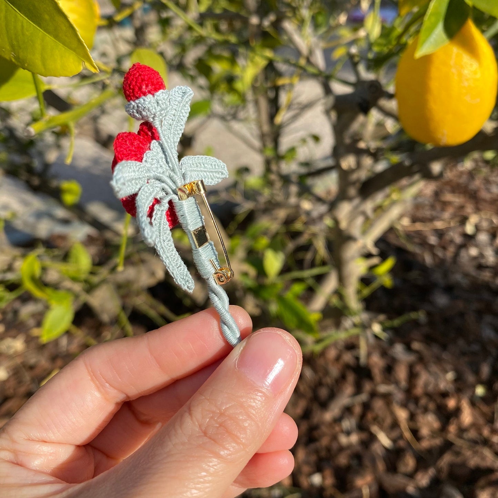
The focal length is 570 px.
How wide should I open the fingers to get around the pin clasp? -> 0.3 inches
Report the longest visible dimension of the pin clasp. -> 1.1 inches
